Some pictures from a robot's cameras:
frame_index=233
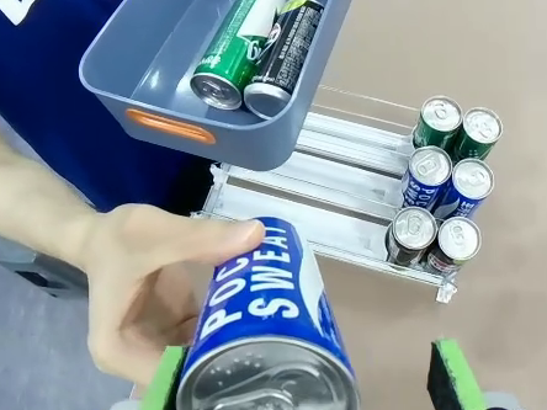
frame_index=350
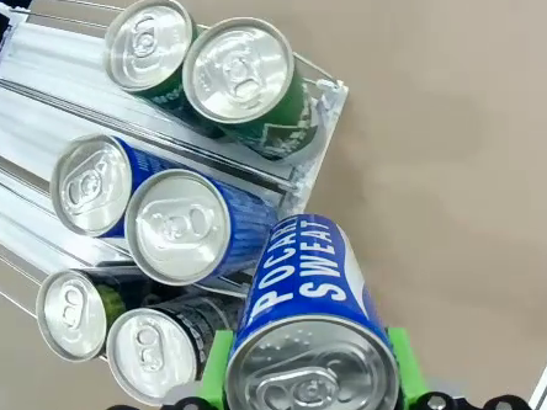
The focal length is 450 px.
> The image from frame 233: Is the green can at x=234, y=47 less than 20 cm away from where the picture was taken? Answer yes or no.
no
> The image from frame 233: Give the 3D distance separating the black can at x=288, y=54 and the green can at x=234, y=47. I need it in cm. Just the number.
5.1
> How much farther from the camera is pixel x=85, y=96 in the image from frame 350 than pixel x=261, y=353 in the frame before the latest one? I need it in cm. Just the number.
25.5
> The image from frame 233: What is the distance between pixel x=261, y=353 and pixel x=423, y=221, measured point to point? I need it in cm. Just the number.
41.1
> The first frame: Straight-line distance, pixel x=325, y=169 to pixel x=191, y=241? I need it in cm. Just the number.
45.3
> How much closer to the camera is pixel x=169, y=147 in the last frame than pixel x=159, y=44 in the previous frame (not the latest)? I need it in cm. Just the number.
9.2
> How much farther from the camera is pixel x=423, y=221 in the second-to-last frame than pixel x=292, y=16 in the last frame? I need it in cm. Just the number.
14.6
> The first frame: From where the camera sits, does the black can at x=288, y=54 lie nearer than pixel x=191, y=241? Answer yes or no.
no
